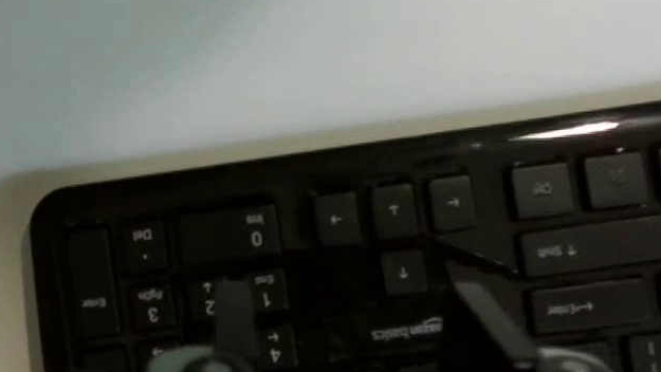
(1) Point (512, 155) — depth in m?
Solution: 0.272 m.
(2) How far is point (143, 75) to point (51, 160) in m?
Solution: 0.044 m.
(3) i need the depth for point (132, 275)
(Unit: m)
Solution: 0.250 m.
(4) Let me check the distance from point (0, 366) to point (510, 262). (Unit: m)
Solution: 0.179 m.
(5) Depth estimate for point (143, 75), please. (Unit: m)
Solution: 0.270 m.
(6) If I drew a straight line from point (500, 22) to point (512, 155), how long would it be in m?
Solution: 0.048 m.
